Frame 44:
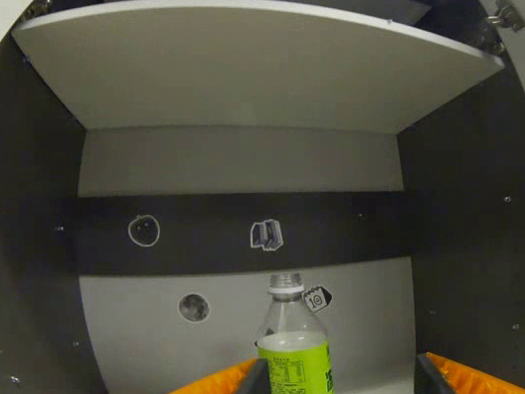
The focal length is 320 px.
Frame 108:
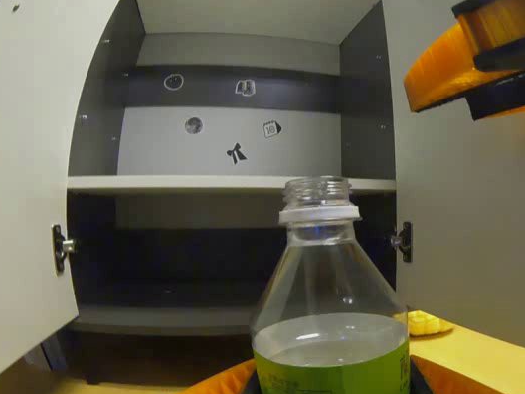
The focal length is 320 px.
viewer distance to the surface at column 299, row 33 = 69.2 cm
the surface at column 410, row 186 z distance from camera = 39.6 cm
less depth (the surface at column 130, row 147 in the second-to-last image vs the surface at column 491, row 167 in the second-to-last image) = the surface at column 491, row 167 in the second-to-last image
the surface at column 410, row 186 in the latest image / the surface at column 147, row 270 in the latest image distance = 53.9 cm
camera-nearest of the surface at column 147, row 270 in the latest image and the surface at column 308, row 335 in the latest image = the surface at column 308, row 335 in the latest image
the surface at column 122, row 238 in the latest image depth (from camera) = 62.2 cm
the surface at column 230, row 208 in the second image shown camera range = 65.1 cm
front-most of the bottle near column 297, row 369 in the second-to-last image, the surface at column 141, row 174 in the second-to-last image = the bottle near column 297, row 369 in the second-to-last image
